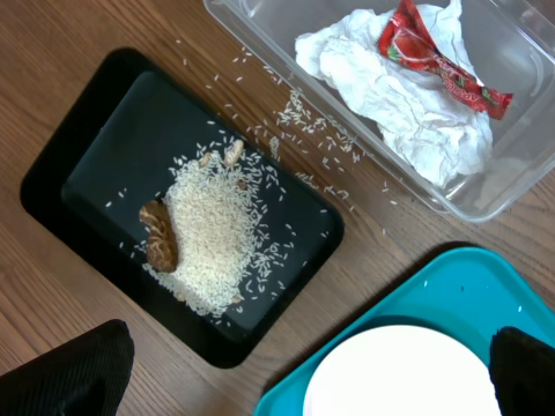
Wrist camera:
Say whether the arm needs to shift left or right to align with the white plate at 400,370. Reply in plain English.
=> The lateral correction needed for the white plate is to the right.
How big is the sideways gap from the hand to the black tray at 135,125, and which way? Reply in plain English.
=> Lining my fingers up with the black tray takes a sideways move of 18.0 centimeters left.
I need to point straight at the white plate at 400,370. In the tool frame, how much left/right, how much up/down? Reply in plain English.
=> Aligning the claw with the white plate at 400,370 in gripper coordinates takes 8.3 centimeters right and 22.6 centimeters down.
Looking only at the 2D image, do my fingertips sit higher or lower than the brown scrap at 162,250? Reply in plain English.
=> In the 2D image, the fingertips appear lower than the brown scrap at 162,250.
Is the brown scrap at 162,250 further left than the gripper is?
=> Yes
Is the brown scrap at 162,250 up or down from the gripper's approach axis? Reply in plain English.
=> To aim directly at the brown scrap at 162,250, the end effector must shift, in its own frame, down.
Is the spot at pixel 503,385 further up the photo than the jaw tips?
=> No.
